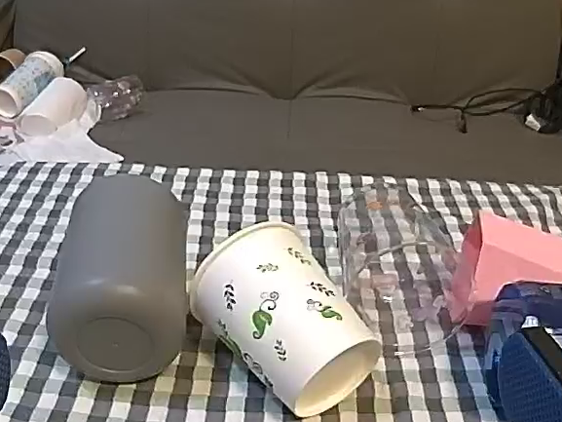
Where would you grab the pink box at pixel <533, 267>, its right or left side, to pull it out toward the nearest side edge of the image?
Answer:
right
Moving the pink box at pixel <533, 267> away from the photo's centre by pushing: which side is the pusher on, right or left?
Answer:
left
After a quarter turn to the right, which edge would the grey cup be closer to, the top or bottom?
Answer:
top
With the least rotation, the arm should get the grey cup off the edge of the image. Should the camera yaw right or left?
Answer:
right
